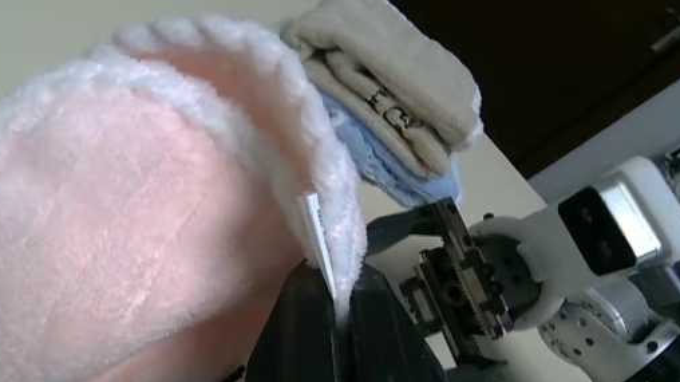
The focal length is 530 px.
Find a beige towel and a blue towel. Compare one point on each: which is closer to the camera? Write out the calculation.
Beige towel: at (411, 93), depth ≈ 39.6 cm
Blue towel: at (379, 166), depth ≈ 43.6 cm
Compare the depths: 39.6 < 43.6
Closer: beige towel
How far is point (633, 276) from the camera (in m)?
0.306
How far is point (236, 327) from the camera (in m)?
0.127
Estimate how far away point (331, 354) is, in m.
0.084
